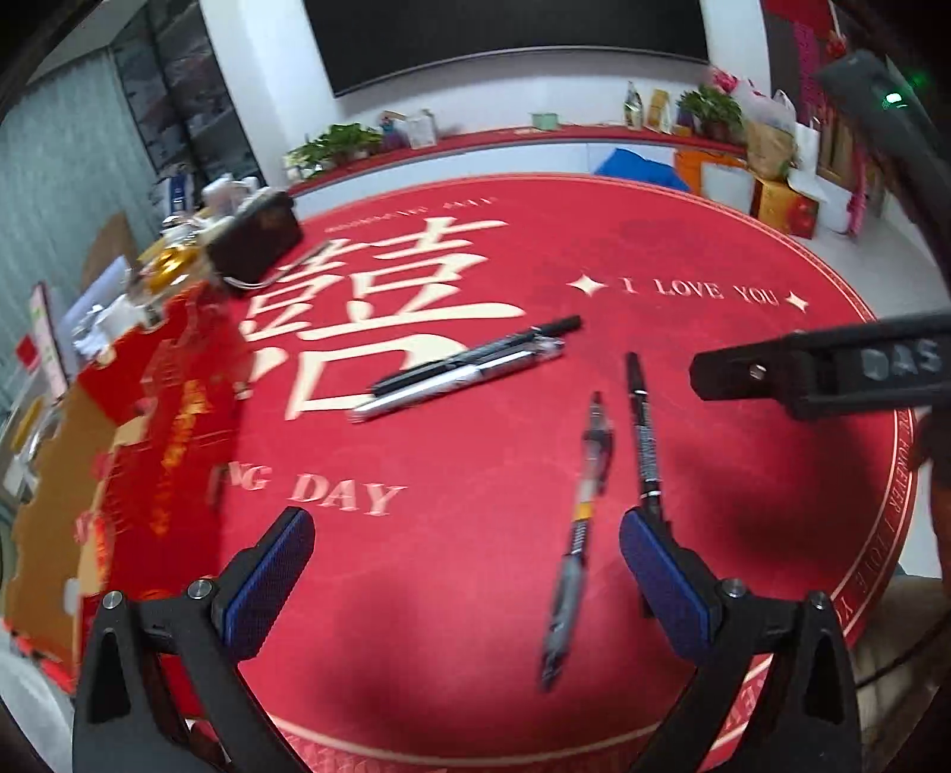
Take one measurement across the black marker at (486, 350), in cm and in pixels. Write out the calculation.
Physical size ≈ 13.8 cm
Endpoints: (371, 390), (580, 319)
Apparent size = √((580 − 371)² + (390 − 319)²) = 221 px
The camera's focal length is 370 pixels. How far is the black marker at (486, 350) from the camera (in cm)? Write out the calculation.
Distance = focal length × physical size ÷ apparent size = 370 × 13.8 ÷ 221 = 23.1 cm
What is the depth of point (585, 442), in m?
0.17
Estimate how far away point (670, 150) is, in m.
1.13
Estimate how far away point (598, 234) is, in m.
0.30
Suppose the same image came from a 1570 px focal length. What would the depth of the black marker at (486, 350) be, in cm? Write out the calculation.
Distance = focal length × physical size ÷ apparent size = 1570 × 13.8 ÷ 221 = 98.0 cm
